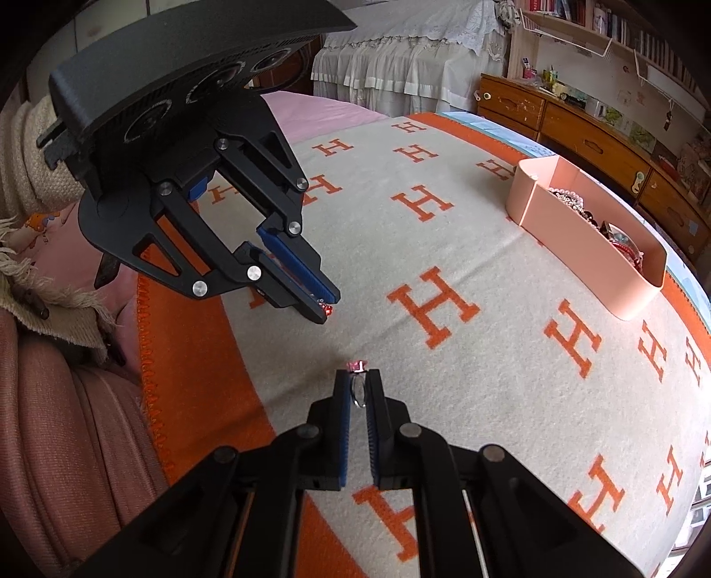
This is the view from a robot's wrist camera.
Prompt: Depth reading at the spot at column 318, row 198? Reply in plain English.
Response: Close to 24.4 cm.

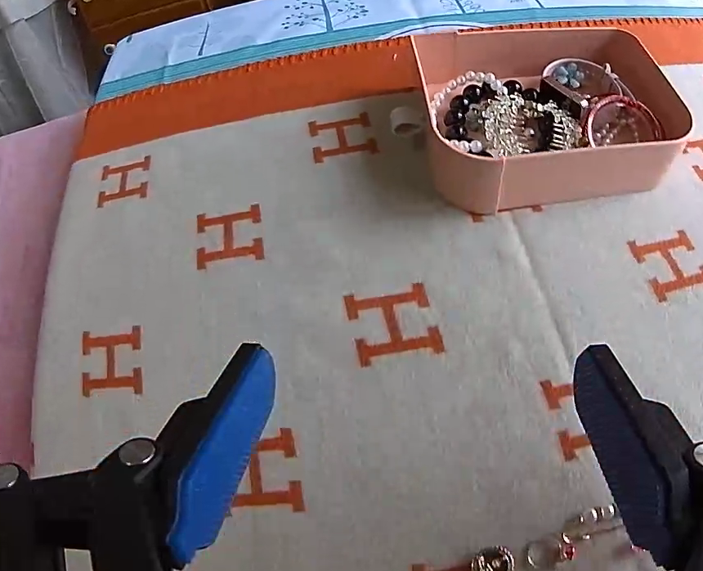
Prompt: Depth reading at the spot at column 423, row 361? Reply in plain English.
Response: Close to 26.1 cm.

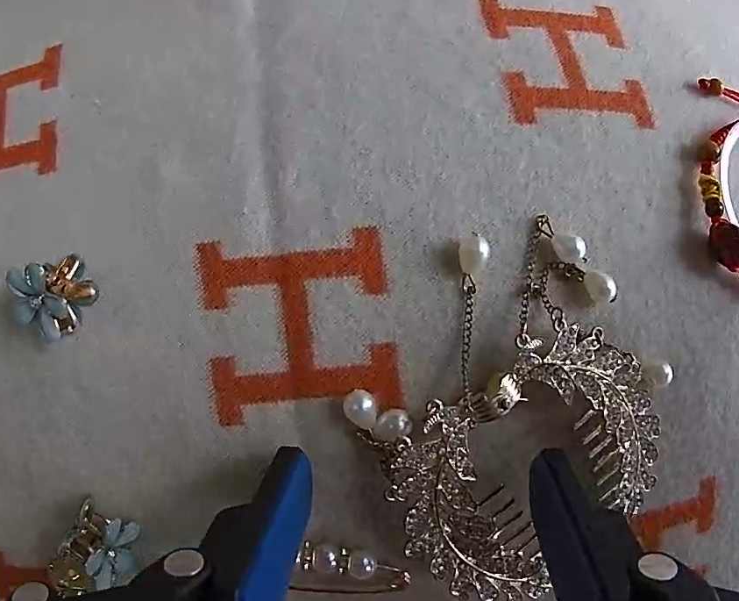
Prompt: Depth reading at the spot at column 288, row 204? Reply in plain English.
Response: Close to 11.6 cm.

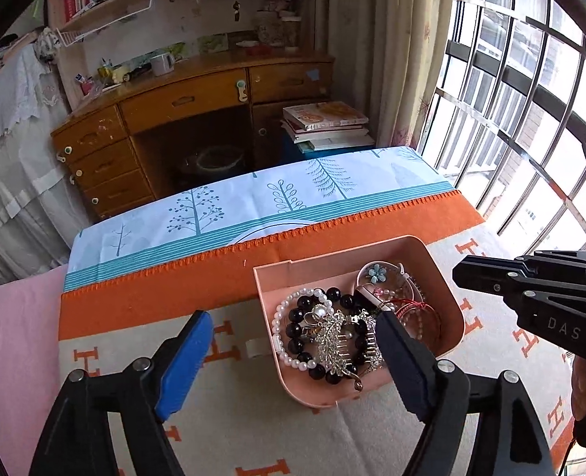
Prompt: Depth reading at the spot at column 468, row 257? Reply in plain English.
Response: Close to 15.2 cm.

